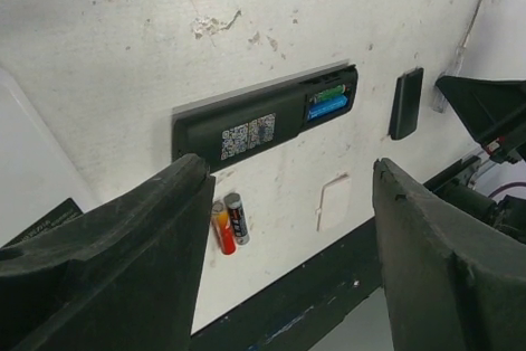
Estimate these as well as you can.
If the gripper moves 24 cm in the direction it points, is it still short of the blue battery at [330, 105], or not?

no

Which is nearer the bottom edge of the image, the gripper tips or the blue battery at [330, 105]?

the gripper tips

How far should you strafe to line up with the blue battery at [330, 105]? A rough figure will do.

2 cm right

